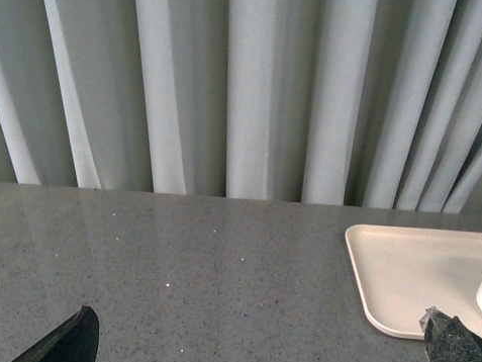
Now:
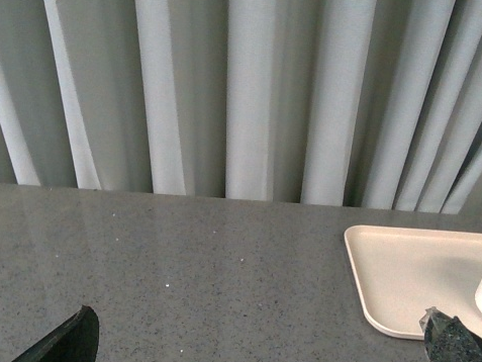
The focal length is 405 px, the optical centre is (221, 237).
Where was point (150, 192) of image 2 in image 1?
[150, 191]
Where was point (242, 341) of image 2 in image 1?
[242, 341]
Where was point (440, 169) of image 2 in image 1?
[441, 168]
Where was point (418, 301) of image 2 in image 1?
[420, 301]
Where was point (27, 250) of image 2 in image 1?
[27, 249]
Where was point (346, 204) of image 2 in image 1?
[346, 204]
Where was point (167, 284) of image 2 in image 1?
[167, 284]
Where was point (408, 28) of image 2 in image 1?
[410, 27]
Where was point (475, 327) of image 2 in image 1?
[476, 326]
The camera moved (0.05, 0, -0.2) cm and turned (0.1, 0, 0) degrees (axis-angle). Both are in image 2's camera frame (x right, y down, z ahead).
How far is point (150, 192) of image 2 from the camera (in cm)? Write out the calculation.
In image 1: (150, 191)
Lens distortion: small
Corrected for the turn = (150, 191) rotated by (-0.1, 0, 0) degrees = (150, 192)
Disparity in x = 150 - 150 = 0 px, too small to triangulate
Depth by eye: about 77.4 cm
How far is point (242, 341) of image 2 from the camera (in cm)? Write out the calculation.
In image 1: (242, 341)
Lens distortion: small
Corrected for the turn = (242, 341) rotated by (-0.1, 0, 0) degrees = (242, 342)
Disparity in y = 342 - 341 = 1 px, too small to triangulate
Depth by eye: about 43.0 cm
